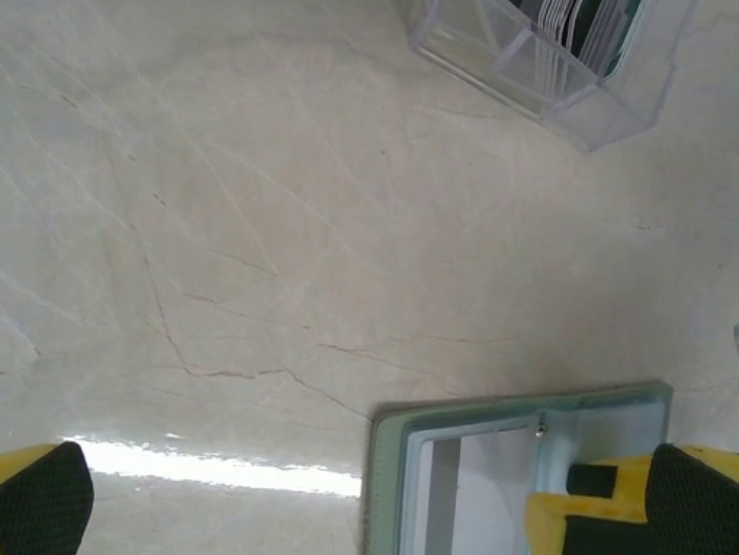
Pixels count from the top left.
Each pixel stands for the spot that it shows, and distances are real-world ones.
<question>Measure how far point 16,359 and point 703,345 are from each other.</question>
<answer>It's about 304 millimetres.</answer>
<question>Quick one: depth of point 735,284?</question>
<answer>Somewhere near 290 millimetres.</answer>
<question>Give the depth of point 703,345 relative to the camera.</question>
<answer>About 291 millimetres.</answer>
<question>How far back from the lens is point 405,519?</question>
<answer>Roughly 236 millimetres from the viewpoint.</answer>
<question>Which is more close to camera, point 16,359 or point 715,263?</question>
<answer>It looks like point 16,359 is nearer.</answer>
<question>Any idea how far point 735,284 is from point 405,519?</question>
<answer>Around 204 millimetres.</answer>
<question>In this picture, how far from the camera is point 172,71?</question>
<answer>Maybe 179 millimetres.</answer>
